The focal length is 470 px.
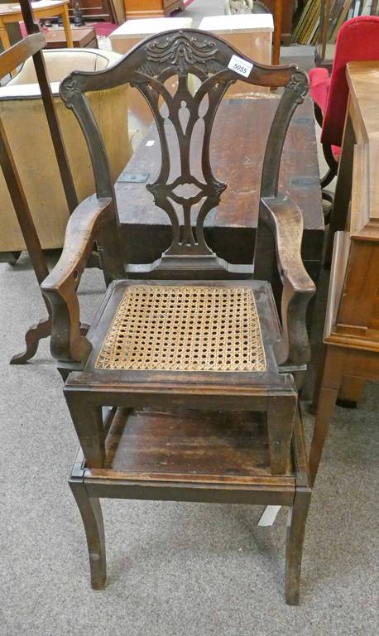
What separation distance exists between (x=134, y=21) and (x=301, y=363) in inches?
132

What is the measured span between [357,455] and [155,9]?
5.85m

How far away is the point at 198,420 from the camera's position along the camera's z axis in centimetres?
104

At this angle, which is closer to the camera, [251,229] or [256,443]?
[256,443]

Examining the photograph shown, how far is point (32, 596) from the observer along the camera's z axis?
109cm

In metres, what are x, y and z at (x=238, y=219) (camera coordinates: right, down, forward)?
(0.14, -0.28, 1.34)

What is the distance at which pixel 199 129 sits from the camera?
5.95 feet

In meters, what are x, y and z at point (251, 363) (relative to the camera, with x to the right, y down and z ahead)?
(0.11, 0.08, 0.87)

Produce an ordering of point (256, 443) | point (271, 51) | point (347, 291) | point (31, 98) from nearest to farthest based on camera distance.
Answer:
point (347, 291), point (256, 443), point (31, 98), point (271, 51)

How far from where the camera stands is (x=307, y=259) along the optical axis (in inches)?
51.6

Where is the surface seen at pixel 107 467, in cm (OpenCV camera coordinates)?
(-16, 30, 94)

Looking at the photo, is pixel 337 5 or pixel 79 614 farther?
pixel 337 5

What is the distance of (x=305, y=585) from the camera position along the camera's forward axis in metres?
1.08

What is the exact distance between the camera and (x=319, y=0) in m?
4.58

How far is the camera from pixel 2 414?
4.97 ft

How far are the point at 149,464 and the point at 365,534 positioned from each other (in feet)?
1.99

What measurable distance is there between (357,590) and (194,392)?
2.15 ft

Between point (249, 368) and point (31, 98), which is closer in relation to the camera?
point (249, 368)

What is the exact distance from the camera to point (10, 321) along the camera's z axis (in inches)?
74.3

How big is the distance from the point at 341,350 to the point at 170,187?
0.51 metres

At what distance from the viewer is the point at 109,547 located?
117 centimetres

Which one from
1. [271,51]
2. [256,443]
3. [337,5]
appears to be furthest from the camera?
[337,5]

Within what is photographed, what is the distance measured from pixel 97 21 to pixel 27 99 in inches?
228
